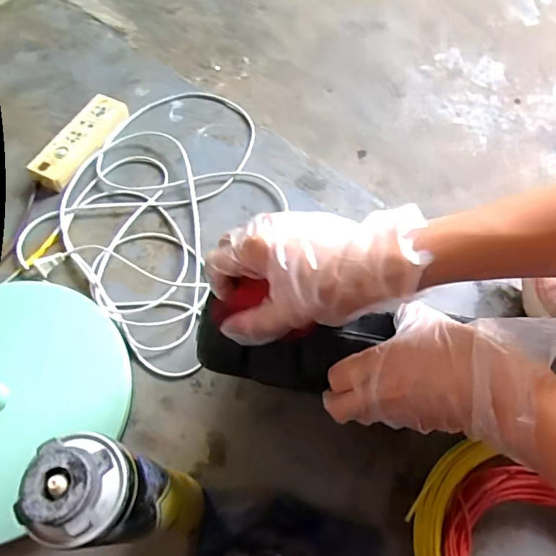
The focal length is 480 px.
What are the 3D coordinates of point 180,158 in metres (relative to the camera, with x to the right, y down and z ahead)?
(-0.161, -0.197, 0.789)

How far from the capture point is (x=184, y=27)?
1.027 m

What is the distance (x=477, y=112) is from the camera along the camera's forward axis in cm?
90.7

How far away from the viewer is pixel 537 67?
945 millimetres

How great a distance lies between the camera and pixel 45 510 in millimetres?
257

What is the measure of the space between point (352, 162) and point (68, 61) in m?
0.567

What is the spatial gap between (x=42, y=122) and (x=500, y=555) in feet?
2.992

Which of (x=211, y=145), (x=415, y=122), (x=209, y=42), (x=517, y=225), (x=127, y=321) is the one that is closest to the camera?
(x=517, y=225)

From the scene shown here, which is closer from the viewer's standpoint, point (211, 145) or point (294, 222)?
point (294, 222)

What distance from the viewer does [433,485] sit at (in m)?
0.533

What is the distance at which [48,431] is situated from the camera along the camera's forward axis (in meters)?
0.619

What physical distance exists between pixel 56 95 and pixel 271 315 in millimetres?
754

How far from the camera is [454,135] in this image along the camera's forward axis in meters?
0.884

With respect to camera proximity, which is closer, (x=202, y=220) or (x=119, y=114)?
(x=202, y=220)

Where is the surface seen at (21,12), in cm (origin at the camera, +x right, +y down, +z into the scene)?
(-50.9, -52.6, 94.8)

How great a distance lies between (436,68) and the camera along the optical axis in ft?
3.173

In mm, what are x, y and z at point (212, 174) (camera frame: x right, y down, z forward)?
(-106, -166, 770)

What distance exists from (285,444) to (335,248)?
37.1cm

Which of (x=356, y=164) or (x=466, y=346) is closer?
(x=466, y=346)

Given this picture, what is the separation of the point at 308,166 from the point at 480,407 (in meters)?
0.563

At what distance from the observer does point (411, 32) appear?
1007mm

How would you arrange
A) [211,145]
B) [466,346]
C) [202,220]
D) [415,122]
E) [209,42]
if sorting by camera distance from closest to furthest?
[466,346], [202,220], [211,145], [415,122], [209,42]

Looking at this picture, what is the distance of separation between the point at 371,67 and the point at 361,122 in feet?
0.531
